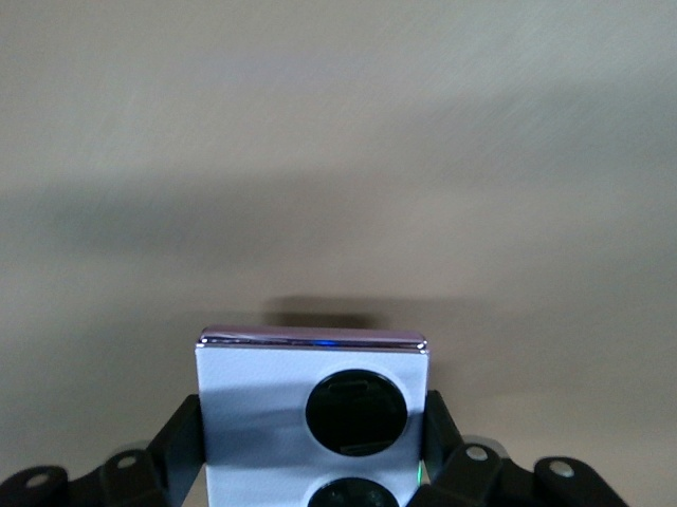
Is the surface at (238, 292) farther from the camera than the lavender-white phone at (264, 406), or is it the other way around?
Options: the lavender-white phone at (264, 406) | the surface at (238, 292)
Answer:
the surface at (238, 292)
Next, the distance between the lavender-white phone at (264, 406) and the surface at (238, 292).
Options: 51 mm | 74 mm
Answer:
51 mm
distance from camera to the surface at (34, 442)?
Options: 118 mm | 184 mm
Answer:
184 mm
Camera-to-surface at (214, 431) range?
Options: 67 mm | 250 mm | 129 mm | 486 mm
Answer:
129 mm
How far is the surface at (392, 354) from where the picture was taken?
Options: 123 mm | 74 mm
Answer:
123 mm
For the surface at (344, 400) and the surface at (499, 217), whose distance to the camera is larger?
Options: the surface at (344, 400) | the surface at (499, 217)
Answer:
the surface at (499, 217)
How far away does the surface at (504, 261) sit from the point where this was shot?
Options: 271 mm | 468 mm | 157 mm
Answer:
157 mm
